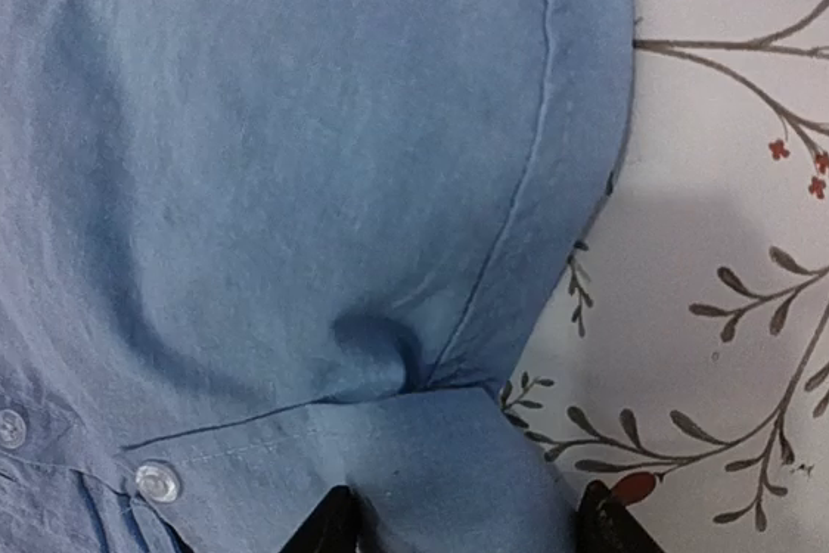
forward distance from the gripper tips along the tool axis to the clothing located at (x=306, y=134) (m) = 0.032
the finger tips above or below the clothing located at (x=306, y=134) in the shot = below
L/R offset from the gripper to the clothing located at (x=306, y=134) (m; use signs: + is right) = -0.032
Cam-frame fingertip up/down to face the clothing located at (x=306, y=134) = up
